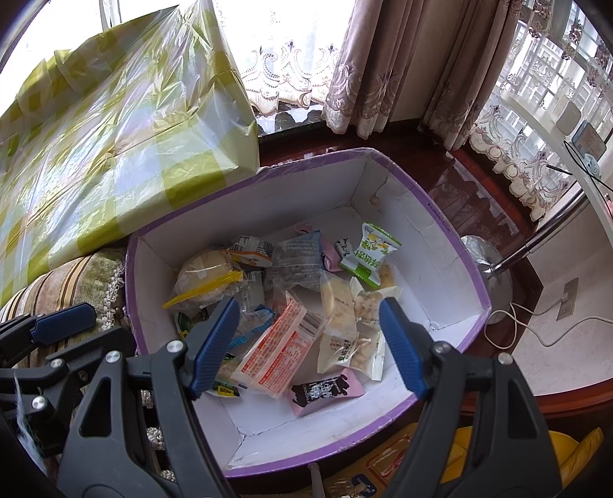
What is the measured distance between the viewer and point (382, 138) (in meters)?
1.34

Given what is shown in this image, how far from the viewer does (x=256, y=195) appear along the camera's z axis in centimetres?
25.4

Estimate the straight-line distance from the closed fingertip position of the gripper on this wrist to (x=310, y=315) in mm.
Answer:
110

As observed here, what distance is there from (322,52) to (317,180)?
3.229 feet

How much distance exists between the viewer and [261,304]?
244 millimetres

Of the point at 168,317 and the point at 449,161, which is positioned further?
the point at 449,161

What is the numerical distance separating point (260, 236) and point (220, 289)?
0.12 meters

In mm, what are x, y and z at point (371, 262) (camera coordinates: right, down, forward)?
(74, 29, 276)

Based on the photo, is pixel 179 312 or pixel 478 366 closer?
pixel 478 366

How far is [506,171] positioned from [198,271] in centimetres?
160.1

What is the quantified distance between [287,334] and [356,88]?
995 millimetres

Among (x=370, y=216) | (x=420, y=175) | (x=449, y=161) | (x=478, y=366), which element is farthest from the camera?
(x=449, y=161)

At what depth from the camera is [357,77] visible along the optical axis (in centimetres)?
79.6

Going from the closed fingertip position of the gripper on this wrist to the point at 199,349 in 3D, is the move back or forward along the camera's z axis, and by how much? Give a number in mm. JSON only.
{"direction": "back", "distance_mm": 59}

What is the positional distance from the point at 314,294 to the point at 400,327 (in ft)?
0.67

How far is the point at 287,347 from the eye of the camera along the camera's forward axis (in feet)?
0.69

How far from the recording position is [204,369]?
6.7 centimetres

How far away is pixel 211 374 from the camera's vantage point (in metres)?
0.07

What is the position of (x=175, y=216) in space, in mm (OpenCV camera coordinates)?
(-135, -22, 208)

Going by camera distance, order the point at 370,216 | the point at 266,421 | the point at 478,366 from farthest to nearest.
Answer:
the point at 370,216 > the point at 266,421 > the point at 478,366

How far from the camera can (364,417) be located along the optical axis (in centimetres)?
17.7

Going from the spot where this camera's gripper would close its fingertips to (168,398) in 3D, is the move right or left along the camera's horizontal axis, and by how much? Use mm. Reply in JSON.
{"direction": "left", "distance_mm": 41}

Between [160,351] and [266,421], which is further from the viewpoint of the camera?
[266,421]

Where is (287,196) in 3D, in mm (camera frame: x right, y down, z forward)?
(-28, -51, 281)

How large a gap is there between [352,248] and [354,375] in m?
0.17

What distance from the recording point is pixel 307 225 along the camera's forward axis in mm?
341

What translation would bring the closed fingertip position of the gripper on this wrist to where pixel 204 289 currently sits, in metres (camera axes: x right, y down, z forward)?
(-0.105, 0.013, 0.081)
